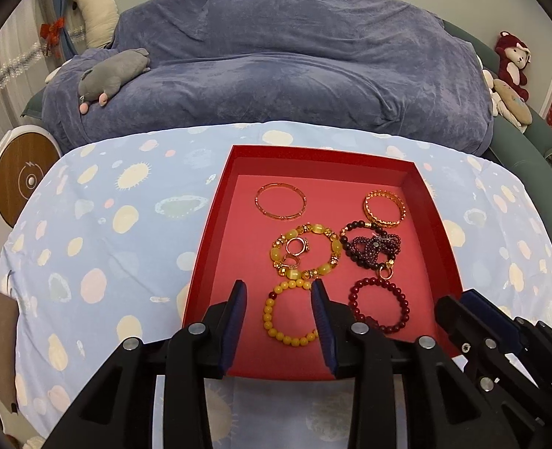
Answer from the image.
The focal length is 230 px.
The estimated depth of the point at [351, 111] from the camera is 719 millimetres.
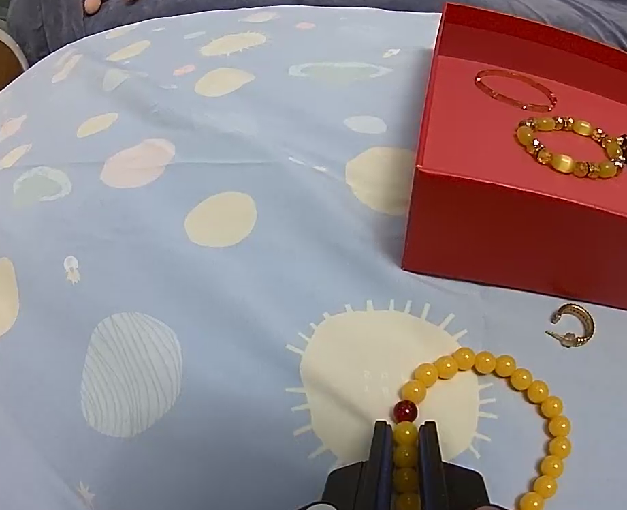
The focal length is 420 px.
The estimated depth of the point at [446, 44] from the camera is 296 millimetres.
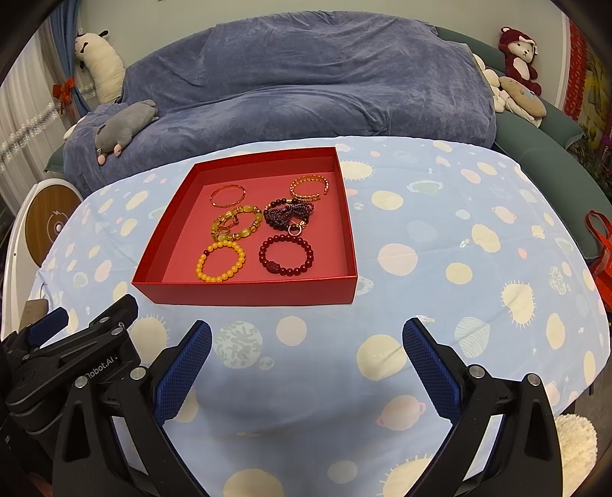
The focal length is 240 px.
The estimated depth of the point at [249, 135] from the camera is 806 millimetres.
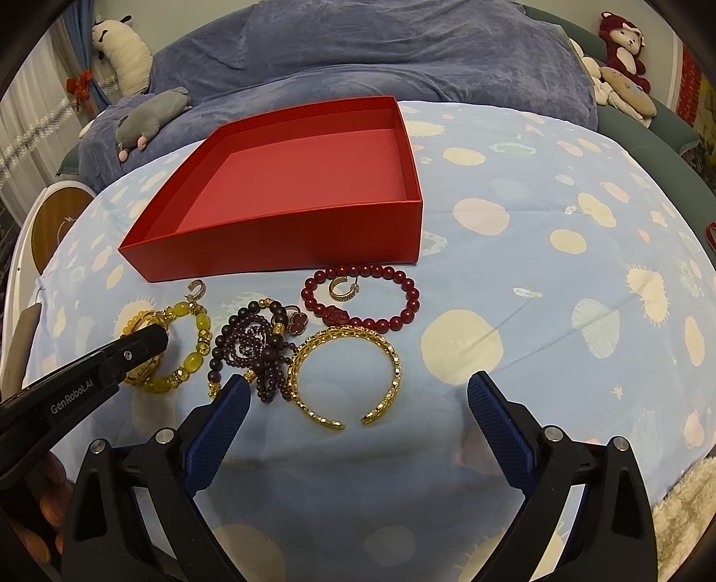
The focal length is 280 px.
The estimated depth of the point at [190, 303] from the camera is 180 millimetres.
